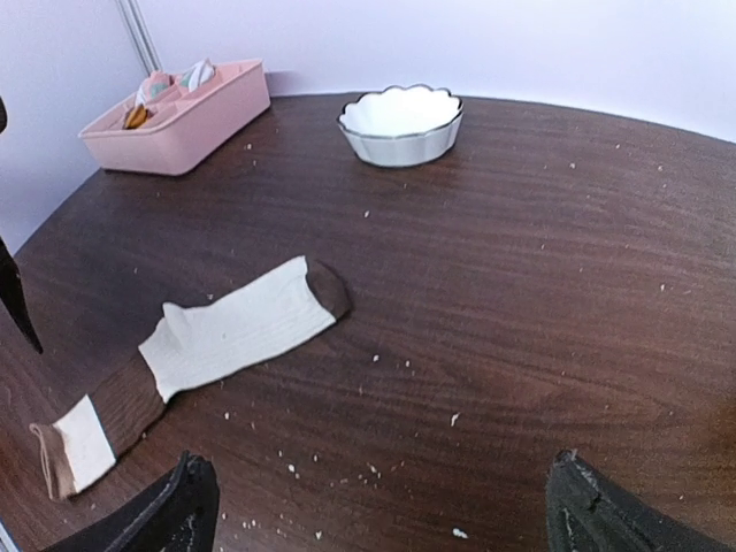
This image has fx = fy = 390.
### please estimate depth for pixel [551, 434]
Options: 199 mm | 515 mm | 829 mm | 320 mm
199 mm

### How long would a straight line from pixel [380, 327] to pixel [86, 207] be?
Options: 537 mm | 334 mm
537 mm

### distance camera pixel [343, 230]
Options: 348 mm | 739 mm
348 mm

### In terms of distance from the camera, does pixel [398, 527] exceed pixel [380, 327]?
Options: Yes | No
No

